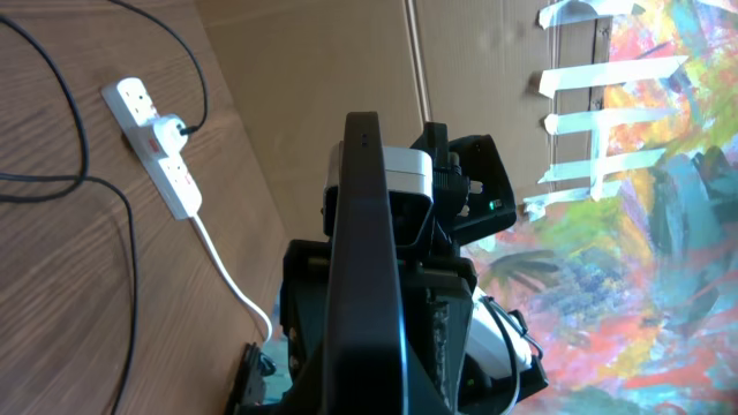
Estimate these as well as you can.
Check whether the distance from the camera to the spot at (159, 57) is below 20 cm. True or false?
false
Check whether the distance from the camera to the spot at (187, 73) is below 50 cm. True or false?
false
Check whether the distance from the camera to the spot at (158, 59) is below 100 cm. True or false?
true
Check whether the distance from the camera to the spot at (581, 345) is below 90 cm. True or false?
false
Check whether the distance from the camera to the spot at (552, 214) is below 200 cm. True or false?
true
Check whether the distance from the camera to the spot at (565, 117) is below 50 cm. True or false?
false
